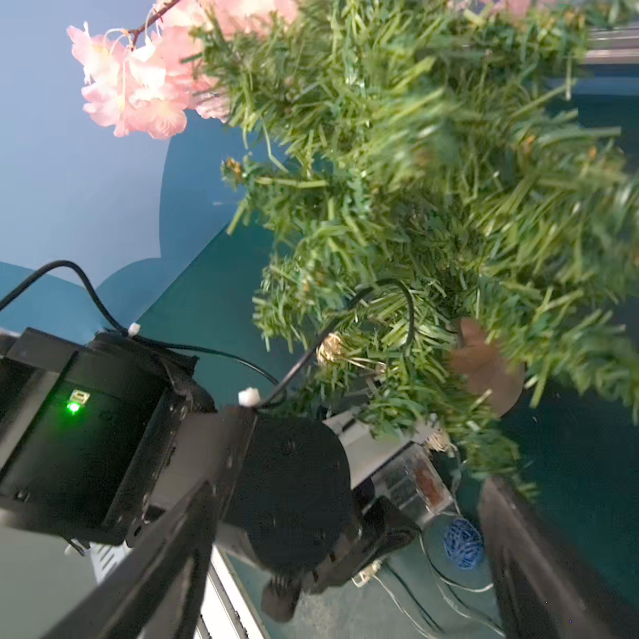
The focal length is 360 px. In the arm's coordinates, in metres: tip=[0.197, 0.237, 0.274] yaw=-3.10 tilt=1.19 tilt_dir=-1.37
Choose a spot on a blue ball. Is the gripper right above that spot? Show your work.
Blue ball: at (465, 542)
Going straight down, the gripper lands at: (475, 588)
Offset right in the picture ≈ -0.002 m
Offset up in the picture ≈ 0.029 m
Picture right, in the arm's axes = (cos(yaw), sin(yaw)) = (cos(-3.10), sin(-3.10)) = (-0.999, -0.042)
Picture up, in the arm's axes = (-sin(yaw), cos(yaw)) = (0.042, -0.999)
Move = offset right * picture right + offset up * picture up = -0.002 * (-0.999, -0.042) + 0.029 * (0.042, -0.999) = (0.003, -0.029) m
Target = tip + move = (0.197, 0.237) + (0.003, -0.029) = (0.200, 0.208) m
Length of the move = sqrt(0.003^2 + (-0.029)^2) = 0.029 m
Lined up (within 0.02 m)? 0.029 >= 0.02, so no
